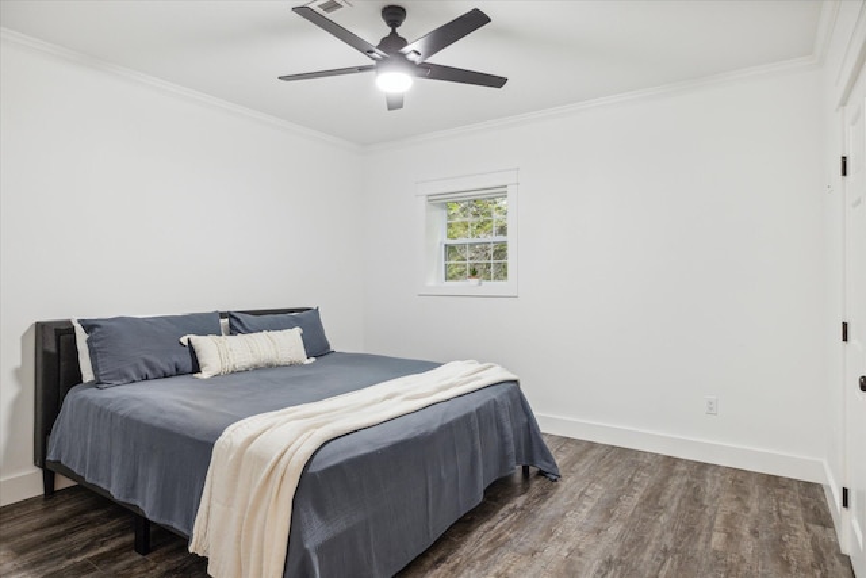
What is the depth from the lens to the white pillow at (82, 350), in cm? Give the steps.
Edges: (77, 319), (88, 382)
Actual span across the view ≈ 36.6 cm
Span in the image = sqrt((88 - 77)^2 + (382 - 319)^2) = 64 px
Focal length ≈ 500 px
Distance = focal length * actual span / span in the image = 500 * 36.6 / 64 = 285.9 cm
